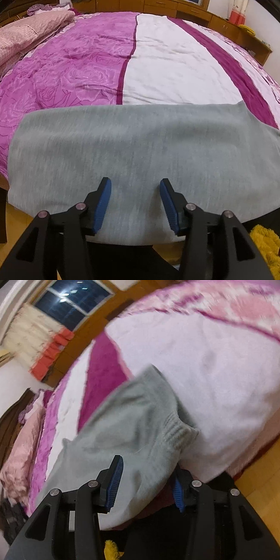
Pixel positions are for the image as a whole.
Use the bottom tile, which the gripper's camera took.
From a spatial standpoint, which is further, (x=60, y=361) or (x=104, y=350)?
(x=60, y=361)

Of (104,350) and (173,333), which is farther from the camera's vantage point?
(104,350)

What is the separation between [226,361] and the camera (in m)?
0.11

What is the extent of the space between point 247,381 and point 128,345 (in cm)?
31.5

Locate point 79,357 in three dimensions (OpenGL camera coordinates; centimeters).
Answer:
(-68.2, 71.2, -126.7)

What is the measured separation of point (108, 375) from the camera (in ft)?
1.02

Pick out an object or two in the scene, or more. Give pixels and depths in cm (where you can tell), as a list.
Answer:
- ribbed cuff (177, 431)
- pants (127, 435): 14.9 cm

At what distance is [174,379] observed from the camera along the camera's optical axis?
15.3cm

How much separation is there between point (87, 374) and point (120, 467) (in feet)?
1.65

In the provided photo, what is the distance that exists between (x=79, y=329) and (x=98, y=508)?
2.52 meters

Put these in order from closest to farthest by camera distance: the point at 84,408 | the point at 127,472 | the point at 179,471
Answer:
1. the point at 179,471
2. the point at 127,472
3. the point at 84,408

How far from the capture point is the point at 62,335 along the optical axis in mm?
1854

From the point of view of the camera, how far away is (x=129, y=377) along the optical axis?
0.766ft

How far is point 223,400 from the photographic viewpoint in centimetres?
10.4

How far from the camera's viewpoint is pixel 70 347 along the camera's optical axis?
1.88 meters

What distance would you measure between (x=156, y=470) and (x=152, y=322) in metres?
0.38

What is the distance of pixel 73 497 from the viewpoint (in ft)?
0.21

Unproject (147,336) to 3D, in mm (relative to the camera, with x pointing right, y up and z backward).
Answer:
(15, 204, -275)
